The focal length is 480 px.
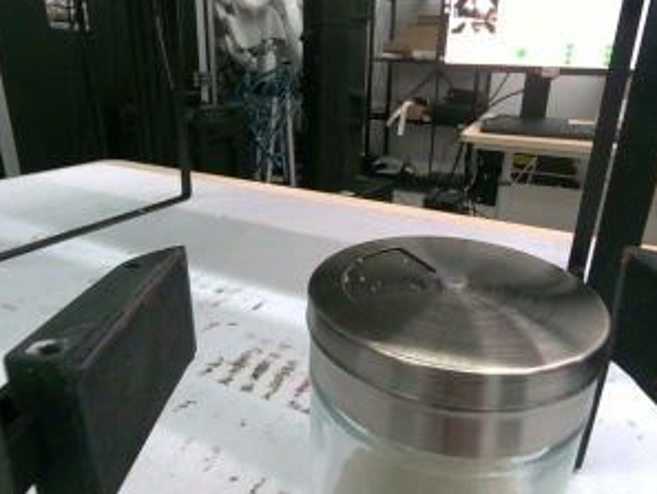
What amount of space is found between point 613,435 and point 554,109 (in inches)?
115.66

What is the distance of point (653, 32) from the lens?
11.6 centimetres

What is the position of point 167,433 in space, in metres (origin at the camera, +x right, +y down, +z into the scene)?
(-0.061, 0.071, 0.187)

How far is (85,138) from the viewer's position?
6.350ft

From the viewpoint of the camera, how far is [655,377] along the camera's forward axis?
0.269 feet

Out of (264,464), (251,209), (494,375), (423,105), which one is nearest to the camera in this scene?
(494,375)

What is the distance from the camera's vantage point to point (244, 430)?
18.9 cm

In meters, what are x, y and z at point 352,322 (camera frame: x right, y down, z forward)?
(0.004, 0.011, 0.069)

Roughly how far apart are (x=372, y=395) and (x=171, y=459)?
0.138 meters

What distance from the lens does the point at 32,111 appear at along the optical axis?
5.781 feet

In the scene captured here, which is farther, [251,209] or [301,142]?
[301,142]

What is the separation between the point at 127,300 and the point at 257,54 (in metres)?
2.596

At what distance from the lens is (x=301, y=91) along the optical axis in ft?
8.121

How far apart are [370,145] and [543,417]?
342.9cm

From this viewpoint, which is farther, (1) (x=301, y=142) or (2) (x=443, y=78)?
(2) (x=443, y=78)

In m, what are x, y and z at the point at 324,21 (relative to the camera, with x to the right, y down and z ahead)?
(-0.019, -1.063, 2.246)

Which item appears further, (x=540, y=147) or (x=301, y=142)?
(x=301, y=142)

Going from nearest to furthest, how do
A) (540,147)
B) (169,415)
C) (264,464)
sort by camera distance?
(264,464)
(169,415)
(540,147)

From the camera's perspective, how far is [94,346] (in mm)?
63

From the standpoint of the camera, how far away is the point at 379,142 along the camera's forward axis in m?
3.379

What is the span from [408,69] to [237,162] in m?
1.607

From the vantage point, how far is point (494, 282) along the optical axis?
0.265 feet

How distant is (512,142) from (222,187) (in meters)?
0.862
